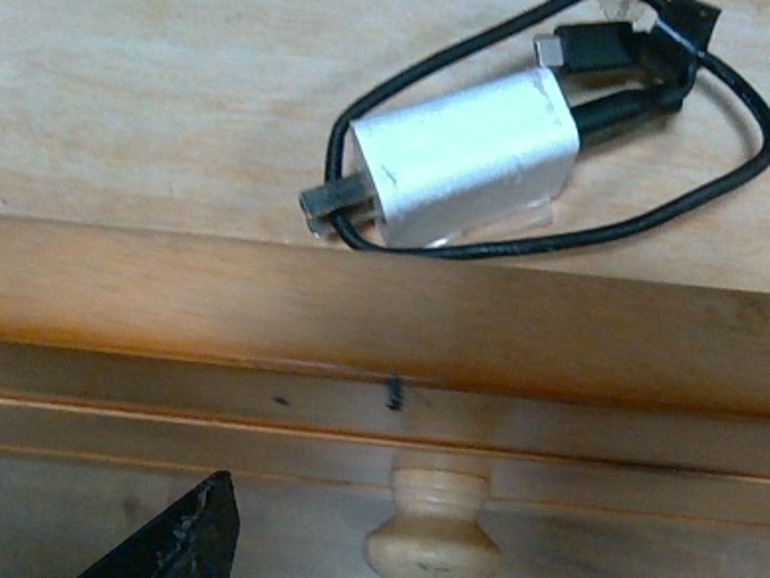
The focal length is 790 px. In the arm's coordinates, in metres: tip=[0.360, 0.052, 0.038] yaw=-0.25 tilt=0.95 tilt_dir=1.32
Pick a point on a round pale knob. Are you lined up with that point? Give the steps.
Round pale knob: at (433, 549)
Where the gripper would land if lowered straight down: (545, 490)
Offset right in the image ≈ -0.016 m
Offset up in the image ≈ -0.004 m
Image right, in the arm's axes = (cos(yaw), sin(yaw)) = (cos(-0.25), sin(-0.25)) = (0.969, -0.247)
Image up, in the arm's axes = (-sin(yaw), cos(yaw)) = (0.247, 0.969)
Move = offset right · image right + offset up · image up = -0.016 · (0.969, -0.247) + (-0.004) · (0.247, 0.969) = (-0.016, 0.000) m
New position = tip + move = (0.360, 0.052) + (-0.016, 0.000) = (0.344, 0.052) m
Length of the move = √((-0.016)² + 0.000²) = 0.016 m
Lined up (within 0.02 m)? 0.016 < 0.02, so yes
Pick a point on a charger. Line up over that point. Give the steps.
Charger: at (453, 171)
Where the gripper would land if lowered straight down: (545, 490)
Offset right in the image ≈ -0.015 m
Offset up in the image ≈ 0.075 m
Image right, in the arm's axes = (cos(yaw), sin(yaw)) = (cos(-0.25), sin(-0.25)) = (0.969, -0.247)
Image up, in the arm's axes = (-sin(yaw), cos(yaw)) = (0.247, 0.969)
Move = offset right · image right + offset up · image up = -0.015 · (0.969, -0.247) + 0.075 · (0.247, 0.969) = (0.004, 0.076) m
New position = tip + move = (0.360, 0.052) + (0.004, 0.076) = (0.364, 0.128) m
Length of the move = √(0.004² + 0.076²) = 0.076 m
Lined up already (within 0.02 m)? 0.076 ≥ 0.02, so no
